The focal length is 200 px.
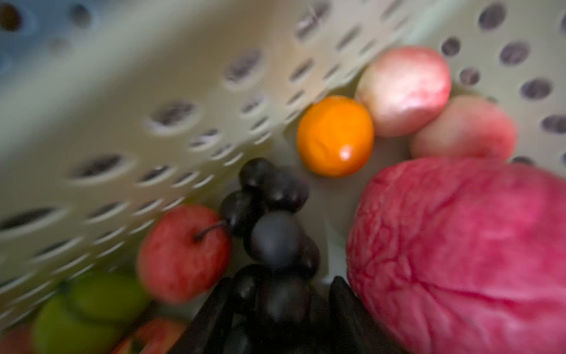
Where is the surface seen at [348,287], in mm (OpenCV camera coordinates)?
(24, 37, 70)

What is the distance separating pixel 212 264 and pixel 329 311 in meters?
0.049

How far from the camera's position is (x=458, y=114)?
0.079 m

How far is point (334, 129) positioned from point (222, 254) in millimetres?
64

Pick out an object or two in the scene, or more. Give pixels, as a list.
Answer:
- green slotted basket (153, 91)

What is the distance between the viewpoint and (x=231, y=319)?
75 mm

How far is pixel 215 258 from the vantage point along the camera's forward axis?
0.077 meters

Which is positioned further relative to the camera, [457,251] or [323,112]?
[323,112]

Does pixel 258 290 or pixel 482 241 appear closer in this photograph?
pixel 482 241

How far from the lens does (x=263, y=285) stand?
2.62 inches

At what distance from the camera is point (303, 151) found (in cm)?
8.6

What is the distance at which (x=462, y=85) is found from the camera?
0.088 metres

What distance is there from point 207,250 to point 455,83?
127 millimetres

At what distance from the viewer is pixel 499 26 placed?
7.2cm

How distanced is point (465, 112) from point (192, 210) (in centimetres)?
11.5

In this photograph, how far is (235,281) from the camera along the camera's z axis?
71 millimetres

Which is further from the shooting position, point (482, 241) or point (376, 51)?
point (376, 51)

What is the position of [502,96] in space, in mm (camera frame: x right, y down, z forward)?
(90, -31, 80)
